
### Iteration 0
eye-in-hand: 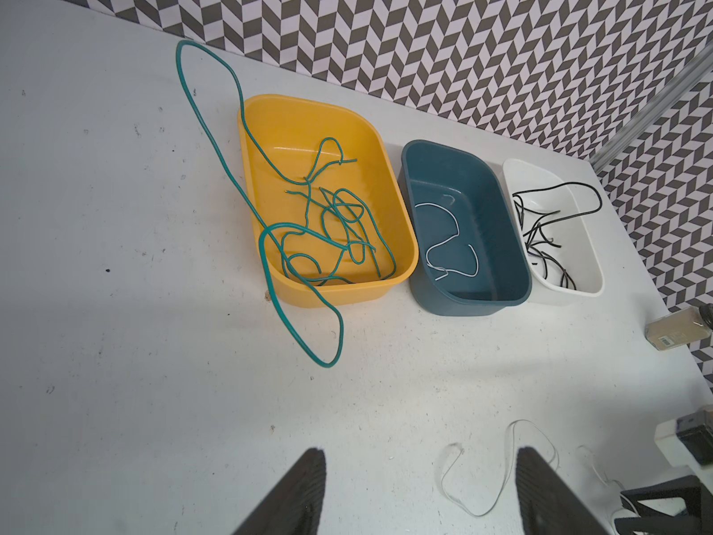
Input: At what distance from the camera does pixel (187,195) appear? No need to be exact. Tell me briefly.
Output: Maybe 387 mm.
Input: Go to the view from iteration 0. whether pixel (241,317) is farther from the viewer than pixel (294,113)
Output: no

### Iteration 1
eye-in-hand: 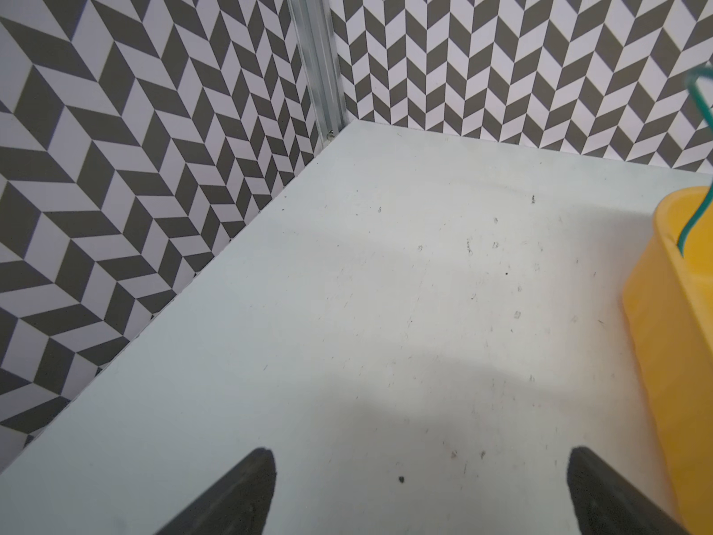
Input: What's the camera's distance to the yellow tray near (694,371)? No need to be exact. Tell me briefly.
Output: Its depth is about 124 mm.
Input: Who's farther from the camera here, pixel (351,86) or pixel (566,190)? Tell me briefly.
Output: Pixel (351,86), it's more distant.
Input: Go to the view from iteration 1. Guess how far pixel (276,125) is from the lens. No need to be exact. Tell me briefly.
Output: Roughly 429 mm.
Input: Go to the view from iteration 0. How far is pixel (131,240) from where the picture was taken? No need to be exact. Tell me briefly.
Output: Its depth is about 345 mm.
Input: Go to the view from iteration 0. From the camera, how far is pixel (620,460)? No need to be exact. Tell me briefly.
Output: 333 mm from the camera.
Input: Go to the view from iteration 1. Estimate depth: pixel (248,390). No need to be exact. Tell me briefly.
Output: Roughly 204 mm from the viewpoint.
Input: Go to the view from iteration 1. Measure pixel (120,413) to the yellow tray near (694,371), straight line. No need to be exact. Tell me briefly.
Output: It comes to 334 mm.
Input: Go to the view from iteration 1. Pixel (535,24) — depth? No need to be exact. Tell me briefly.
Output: Approximately 329 mm.
